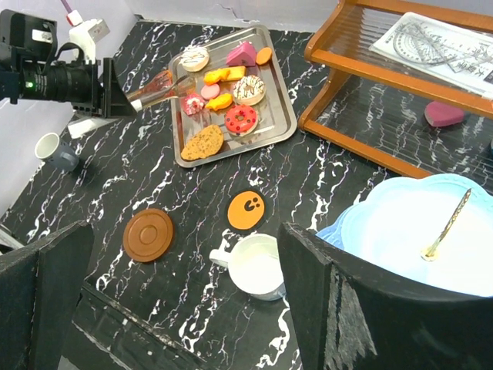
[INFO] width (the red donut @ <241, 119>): 66 mm
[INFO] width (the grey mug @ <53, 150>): 62 mm
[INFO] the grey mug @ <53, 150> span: 100 mm
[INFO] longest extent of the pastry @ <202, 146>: 99 mm
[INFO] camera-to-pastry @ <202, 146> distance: 689 mm
